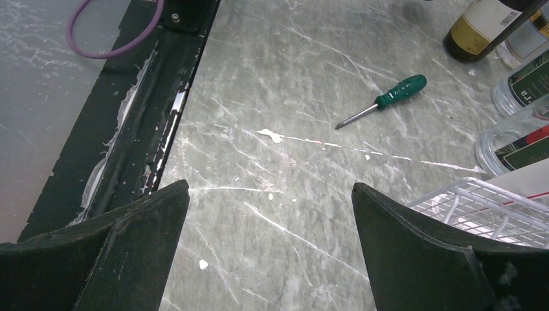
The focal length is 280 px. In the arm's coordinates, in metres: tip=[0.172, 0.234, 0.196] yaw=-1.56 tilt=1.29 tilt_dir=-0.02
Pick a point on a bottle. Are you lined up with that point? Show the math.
Bottle: pixel (492, 17)
Where the gripper would land if lowered vertically: (255, 237)
Error right in the picture ≈ 0.322 m
Error up in the picture ≈ 0.296 m
Picture right, in the arm's axes = (cos(yaw), sin(yaw)) = (cos(-1.56), sin(-1.56)) = (0.011, -1.000)
Picture up, in the arm's axes = (-sin(yaw), cos(yaw)) = (1.000, 0.011)
Move = error right × picture right + error up × picture up = 0.322 × (0.011, -1.000) + 0.296 × (1.000, 0.011) = (0.300, -0.319) m
Target = tip + move = (0.172, 0.234) + (0.300, -0.319) = (0.472, -0.085) m
Distance to move = √(0.300² + (-0.319)²) = 0.438 m
Lined up (within 0.02 m)? 0.438 ≥ 0.02, so no
